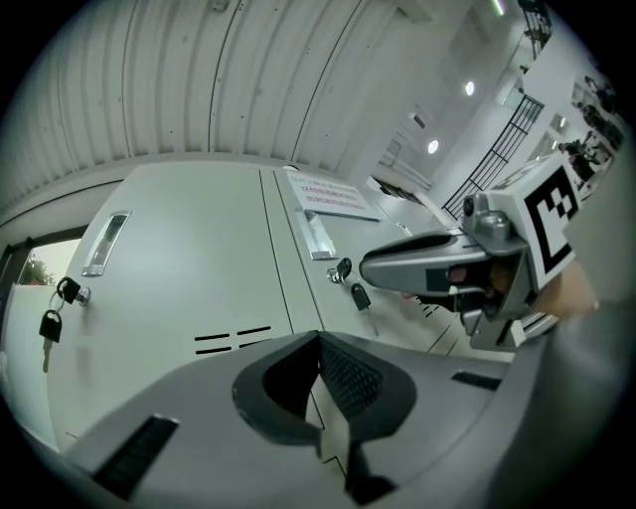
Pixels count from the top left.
viewer distance to point (229, 235) (cm) = 16.8
viewer distance to point (444, 219) (cm) = 422.3
viewer distance to point (284, 255) (cm) = 18.0
